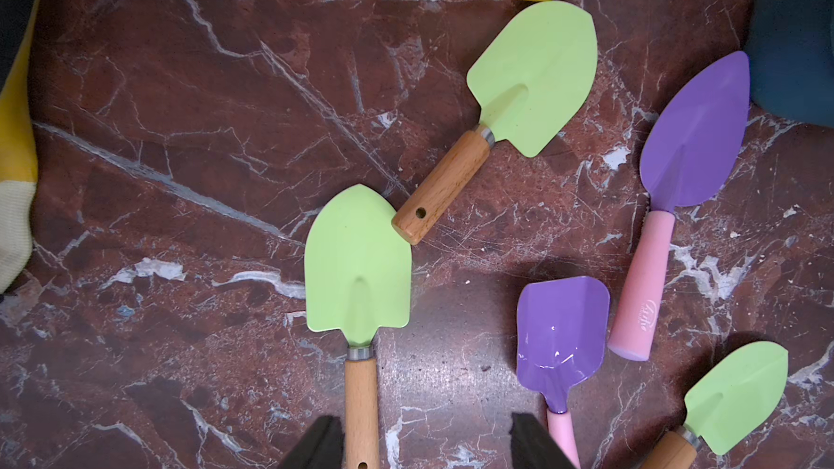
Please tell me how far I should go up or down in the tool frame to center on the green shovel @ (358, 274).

down 1.1 inches

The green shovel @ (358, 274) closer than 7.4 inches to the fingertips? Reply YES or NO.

YES

